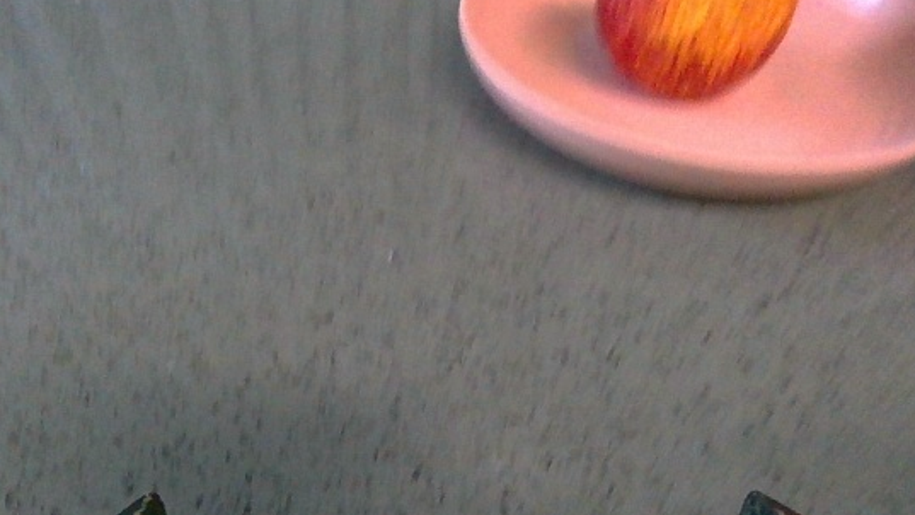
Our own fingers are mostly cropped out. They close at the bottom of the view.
The end effector points straight at the apple after shifting 10.3 cm to the right and 5.6 cm up.
The forward distance from the fingertips along the approach axis to the apple is 19.3 cm.
